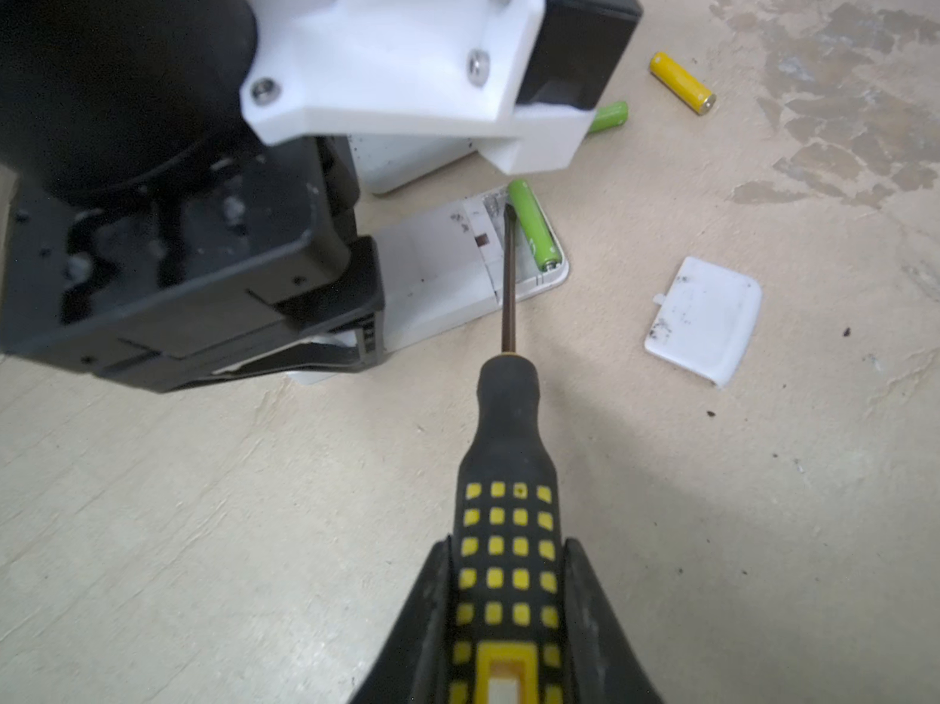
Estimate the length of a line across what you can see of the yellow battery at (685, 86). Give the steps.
Real span ≈ 4.3 cm
Edges: (652, 59), (711, 108)
Apparent span = √((711 - 652)² + (108 - 59)²) = 77 px
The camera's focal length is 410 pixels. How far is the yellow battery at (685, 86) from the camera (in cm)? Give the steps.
Distance = focal length × real span / apparent span = 410 × 4.3 / 77 = 22.9 cm
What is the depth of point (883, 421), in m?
0.15
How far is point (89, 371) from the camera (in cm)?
8.4
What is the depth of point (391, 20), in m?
0.09
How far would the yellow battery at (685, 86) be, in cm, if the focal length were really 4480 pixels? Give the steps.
Distance = focal length × real span / apparent span = 4480 × 4.3 / 77 = 250.2 cm
